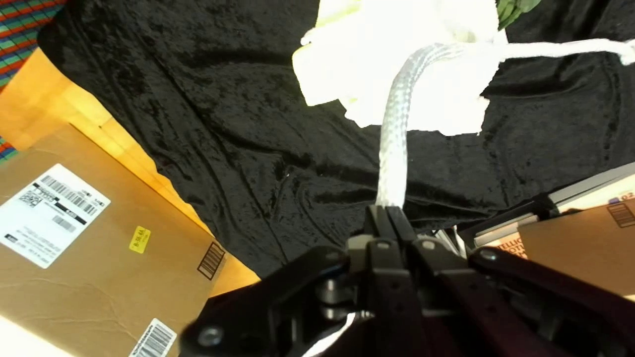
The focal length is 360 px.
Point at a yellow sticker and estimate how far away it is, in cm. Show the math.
Location: (142, 233)
Opposite edges: (135, 251), (144, 228)
Apparent span = √((144 - 135)² + (251 - 228)²) = 25 px
Physical span ≈ 4.4 cm
Depth = focal length × physical span / apparent span = 360 × 4.4 / 25 = 63.4 cm
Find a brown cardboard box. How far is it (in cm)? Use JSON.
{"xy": [85, 304], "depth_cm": 53.5}
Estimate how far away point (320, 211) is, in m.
0.66
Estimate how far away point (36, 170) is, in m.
0.58
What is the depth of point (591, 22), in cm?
41.0
